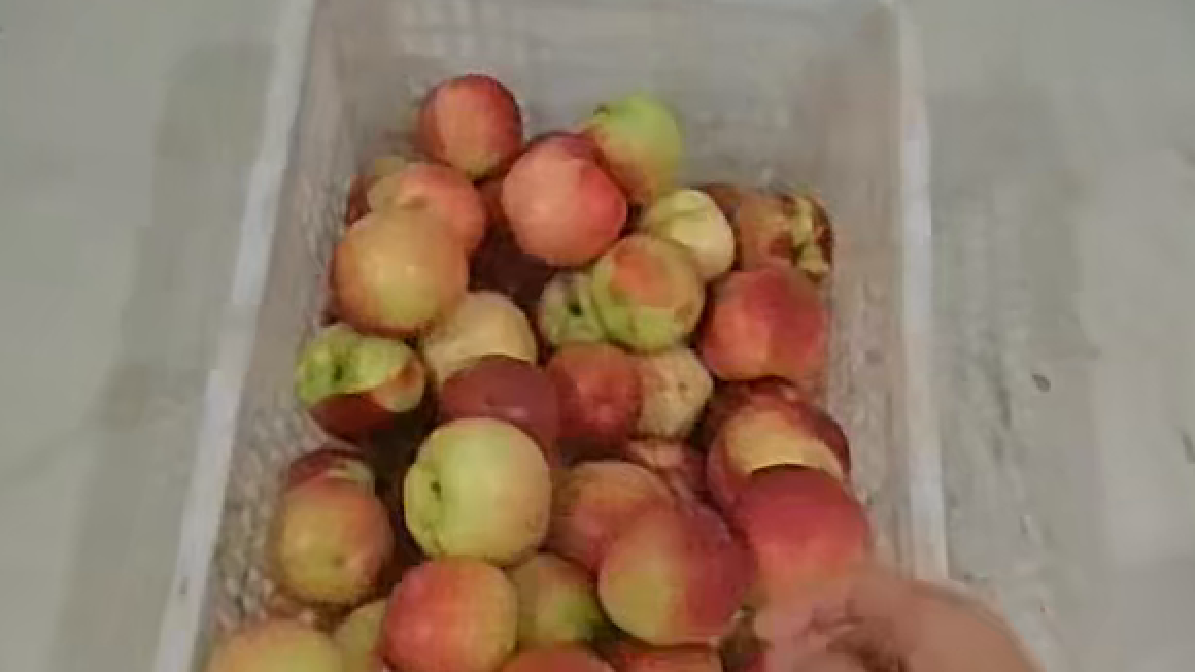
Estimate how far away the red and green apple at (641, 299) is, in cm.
71.6
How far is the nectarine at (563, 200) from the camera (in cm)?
72.3
